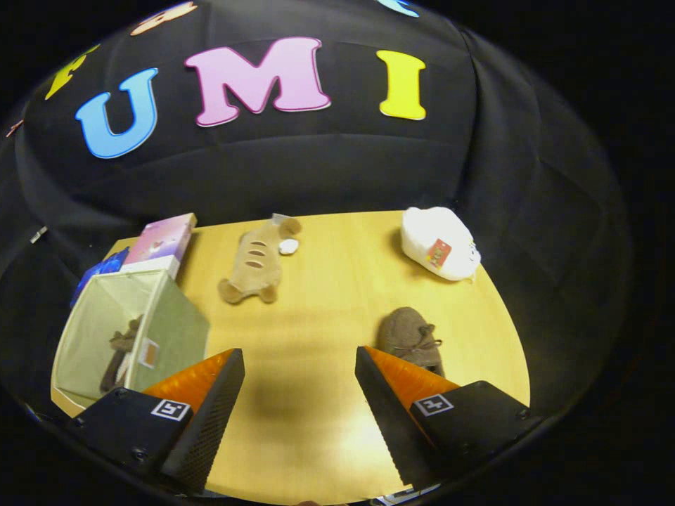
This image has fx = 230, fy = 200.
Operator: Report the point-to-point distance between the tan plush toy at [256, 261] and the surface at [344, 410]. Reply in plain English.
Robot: I'd say 33.0cm.
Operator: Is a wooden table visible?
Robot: Yep.
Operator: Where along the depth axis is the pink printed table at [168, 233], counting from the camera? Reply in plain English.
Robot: I don't see any pink printed table in this image.
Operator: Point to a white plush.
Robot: [439, 243]
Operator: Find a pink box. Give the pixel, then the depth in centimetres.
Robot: [162, 240], 41.1cm
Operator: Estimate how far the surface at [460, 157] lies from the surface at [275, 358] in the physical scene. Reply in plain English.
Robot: Best guess: 92.1cm.
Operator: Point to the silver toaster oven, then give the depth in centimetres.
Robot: I don't see the silver toaster oven anywhere in the frame.
